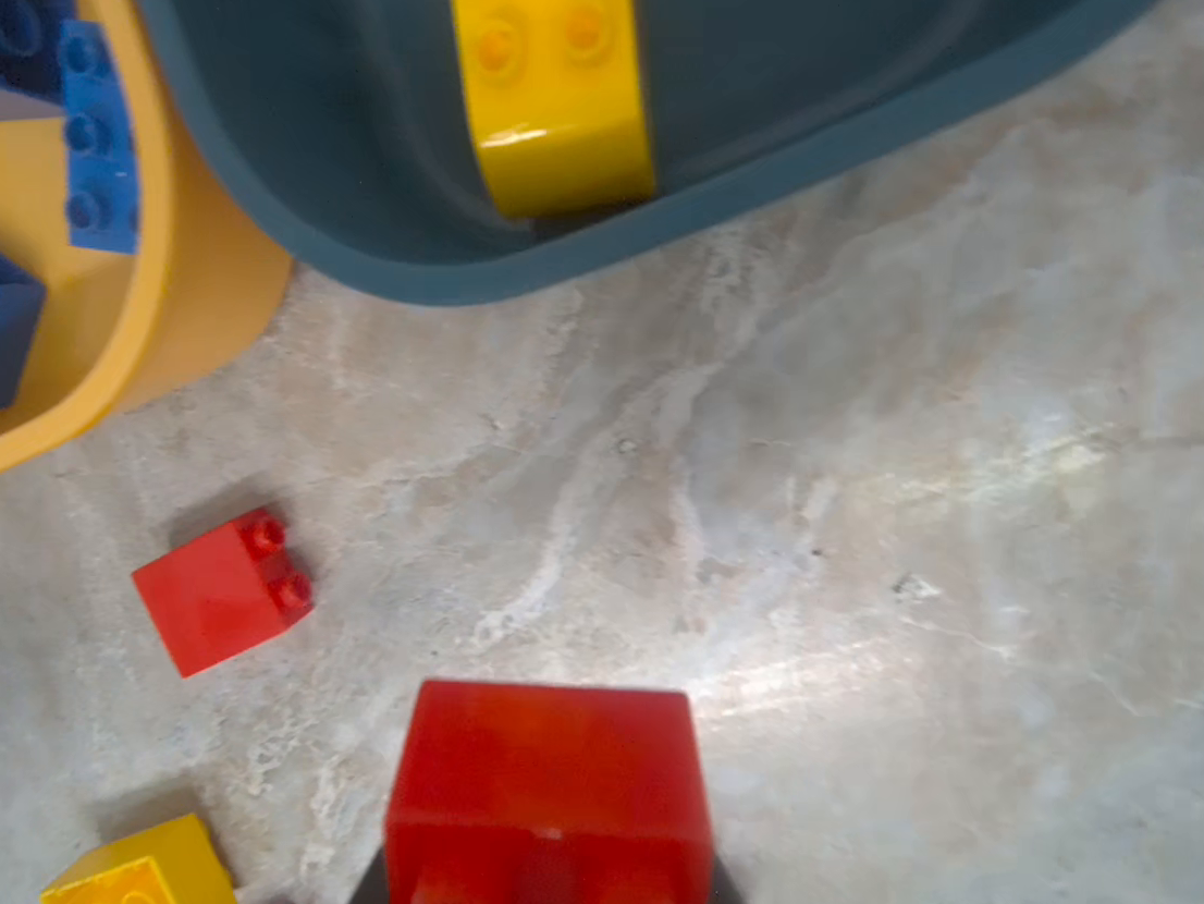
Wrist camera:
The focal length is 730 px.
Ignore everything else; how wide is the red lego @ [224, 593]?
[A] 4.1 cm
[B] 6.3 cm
A
